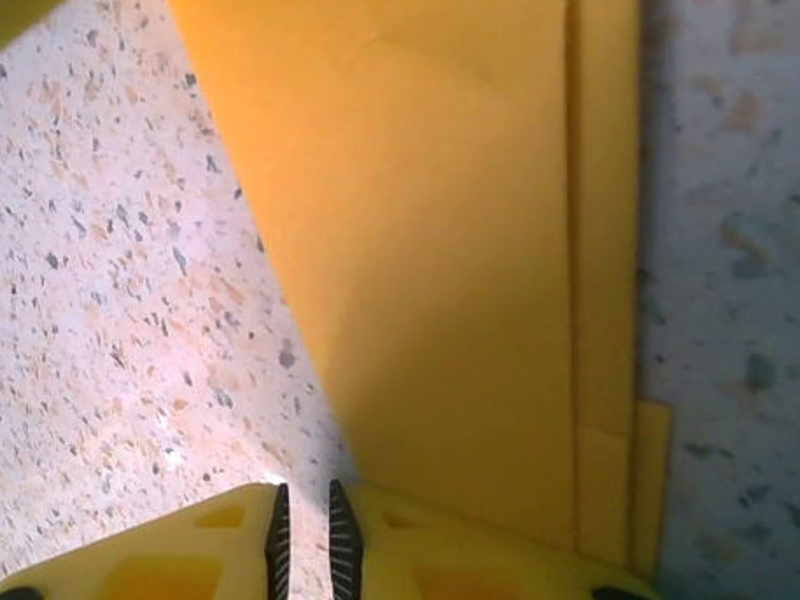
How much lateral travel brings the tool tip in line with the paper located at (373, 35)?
0.6 cm right
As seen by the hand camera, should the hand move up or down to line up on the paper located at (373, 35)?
Up
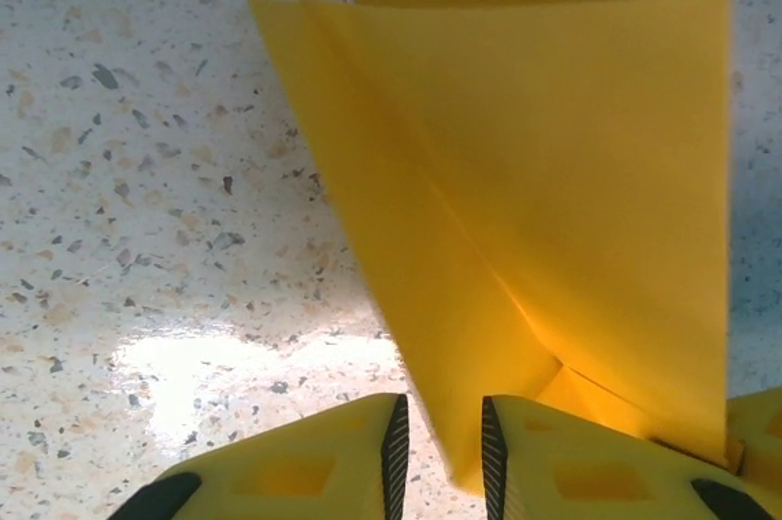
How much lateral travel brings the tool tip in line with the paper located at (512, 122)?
1.1 cm right
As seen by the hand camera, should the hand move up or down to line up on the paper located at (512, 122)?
Up
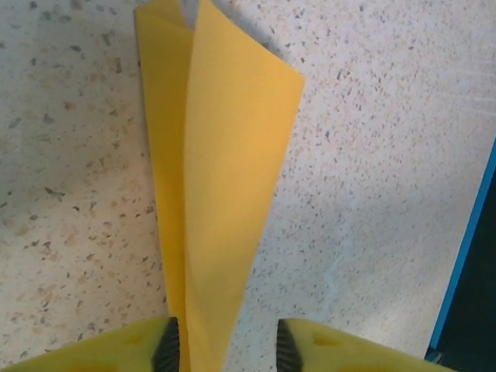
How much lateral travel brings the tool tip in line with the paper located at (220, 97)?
0.3 cm left
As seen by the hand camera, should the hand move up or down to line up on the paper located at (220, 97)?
Up
